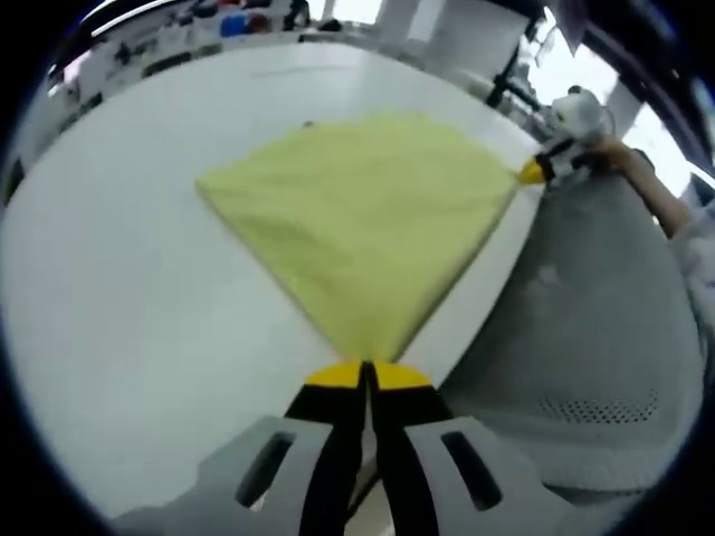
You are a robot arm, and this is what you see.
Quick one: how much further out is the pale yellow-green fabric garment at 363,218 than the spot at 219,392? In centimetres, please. 7.7 centimeters.
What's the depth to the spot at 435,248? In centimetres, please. 17.5 centimeters.
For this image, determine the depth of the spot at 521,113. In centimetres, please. 157.3 centimeters.
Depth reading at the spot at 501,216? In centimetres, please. 24.0 centimeters.
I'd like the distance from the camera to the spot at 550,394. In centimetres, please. 13.8 centimeters.
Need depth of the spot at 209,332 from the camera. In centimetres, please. 11.3 centimeters.
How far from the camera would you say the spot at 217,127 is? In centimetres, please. 21.9 centimeters.
